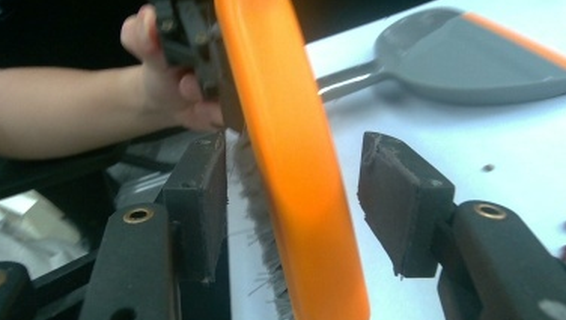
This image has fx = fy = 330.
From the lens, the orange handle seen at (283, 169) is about 82 millimeters away.
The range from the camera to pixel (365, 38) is 428 millimeters.
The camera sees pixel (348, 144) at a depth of 303 millimeters.
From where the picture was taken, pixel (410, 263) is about 81 millimeters away.
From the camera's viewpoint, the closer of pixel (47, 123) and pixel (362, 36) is pixel (47, 123).
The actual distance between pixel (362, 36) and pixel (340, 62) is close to 60 millimeters.
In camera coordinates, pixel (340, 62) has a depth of 403 millimeters.
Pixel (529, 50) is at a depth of 318 millimeters.
